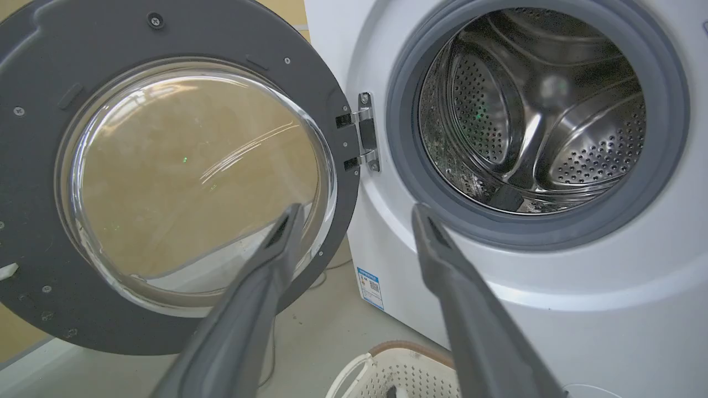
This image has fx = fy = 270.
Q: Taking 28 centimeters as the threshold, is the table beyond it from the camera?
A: No table in view, so I can't say.
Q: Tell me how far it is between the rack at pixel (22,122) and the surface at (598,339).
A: I can't answer that: there isn't a rack in the photo.
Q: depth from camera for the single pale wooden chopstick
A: No single pale wooden chopstick in view, so I can't say.
Q: Give the depth of the surface at (339,99) relative to the camera.
A: 42.4 centimeters
Q: Give a pixel on a small blue label, and its distance along the optical axis in centimetres.
A: (369,287), 68.4 centimeters
Q: Estimate the distance that separates the surface at (263,312) and the surface at (339,268).
A: 88.0 centimeters
Q: How far from the camera would you say the hinge is?
A: 46.7 centimeters
